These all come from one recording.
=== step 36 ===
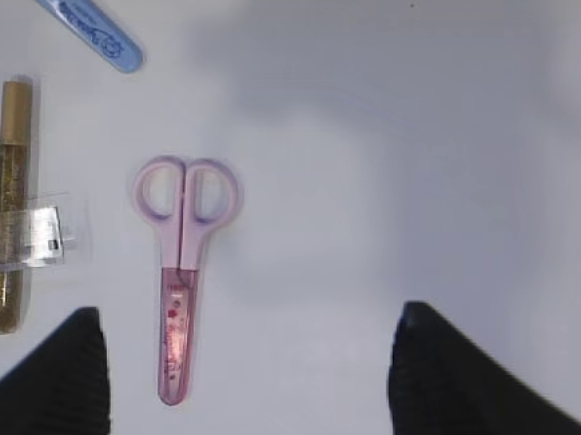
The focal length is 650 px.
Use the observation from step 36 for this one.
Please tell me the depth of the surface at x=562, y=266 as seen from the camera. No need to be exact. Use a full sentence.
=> The distance from the camera to the surface at x=562, y=266 is 314 millimeters.
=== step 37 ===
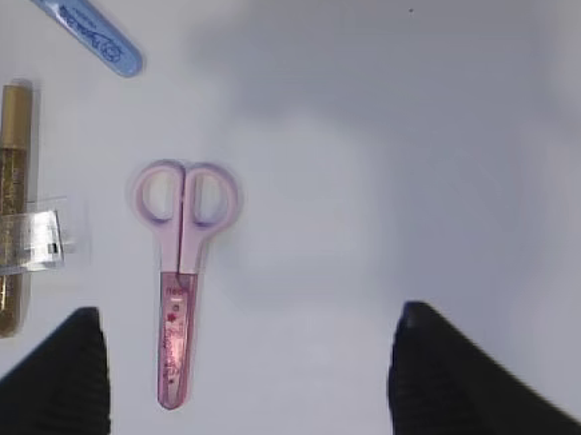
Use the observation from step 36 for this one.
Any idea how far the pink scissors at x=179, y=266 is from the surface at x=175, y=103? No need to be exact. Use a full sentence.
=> Going straight from the pink scissors at x=179, y=266 to the surface at x=175, y=103 covers 82 millimeters.
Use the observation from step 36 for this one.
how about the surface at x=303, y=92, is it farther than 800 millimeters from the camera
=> No
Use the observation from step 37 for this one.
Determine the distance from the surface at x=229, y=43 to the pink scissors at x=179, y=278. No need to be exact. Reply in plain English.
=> Straight-line distance, the surface at x=229, y=43 to the pink scissors at x=179, y=278: 120 millimeters.
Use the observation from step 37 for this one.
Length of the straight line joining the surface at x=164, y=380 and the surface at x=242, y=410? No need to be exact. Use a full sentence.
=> Measured point to point, the surface at x=164, y=380 and the surface at x=242, y=410 are 42 millimeters apart.
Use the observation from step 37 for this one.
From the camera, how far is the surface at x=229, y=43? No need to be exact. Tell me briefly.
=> The scene depth at the surface at x=229, y=43 is 321 millimeters.
